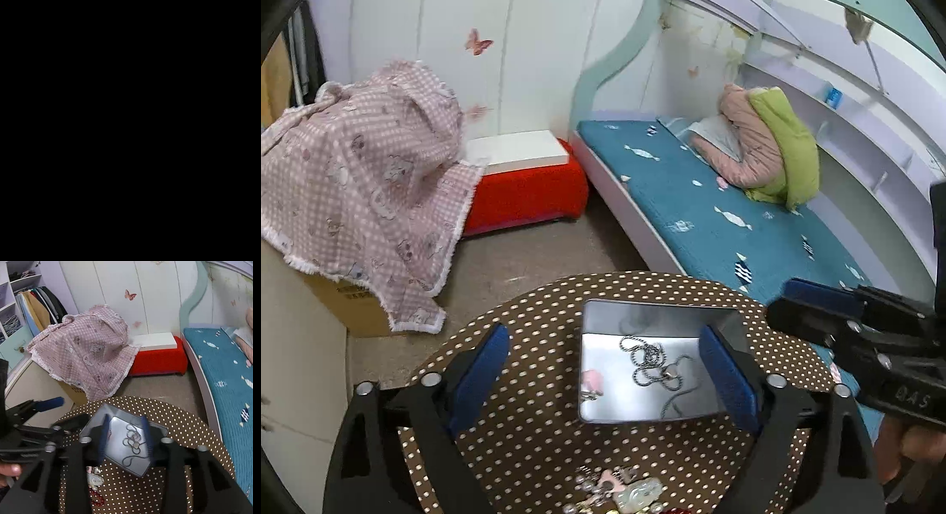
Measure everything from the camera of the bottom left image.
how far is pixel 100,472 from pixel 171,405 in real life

about 0.231 m

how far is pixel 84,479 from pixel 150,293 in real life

about 1.357 m

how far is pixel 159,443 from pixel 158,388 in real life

about 1.185 m

